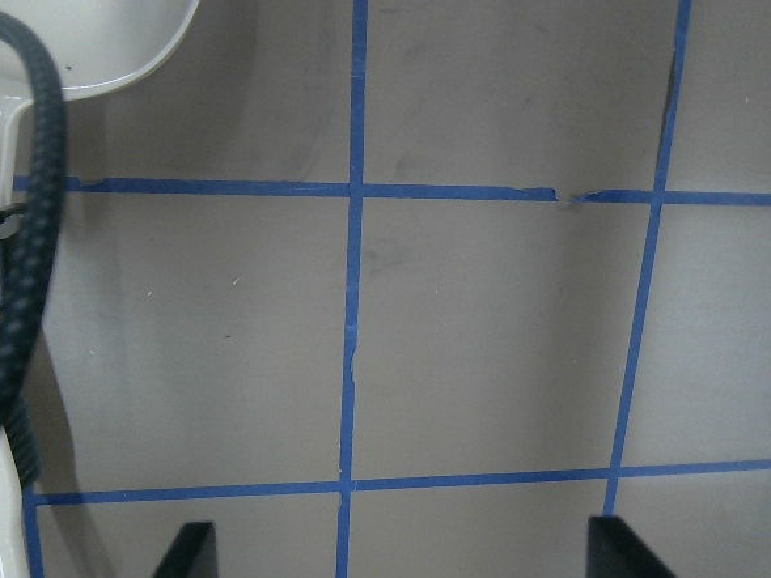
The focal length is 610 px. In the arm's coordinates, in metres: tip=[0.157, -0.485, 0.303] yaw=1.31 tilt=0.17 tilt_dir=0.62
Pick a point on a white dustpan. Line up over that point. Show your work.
White dustpan: at (106, 45)
Going straight down, the gripper lands at: (319, 312)
Gap right in the image: about -0.133 m
Gap up in the image: about 0.184 m
Image right, in the arm's axes = (cos(yaw), sin(yaw)) = (cos(1.31), sin(1.31)) = (0.258, 0.966)
Image up, in the arm's axes = (-sin(yaw), cos(yaw)) = (-0.966, 0.258)
Move = gap right * image right + gap up * image up = -0.133 * (0.258, 0.966) + 0.184 * (-0.966, 0.258) = (-0.212, -0.081) m
Goal = tip + move = (0.157, -0.485) + (-0.212, -0.081) = (-0.055, -0.566) m
Length of the move = sqrt((-0.212)^2 + (-0.081)^2) = 0.227 m
Already lined up (within 0.02 m)? 0.227 >= 0.02, so no
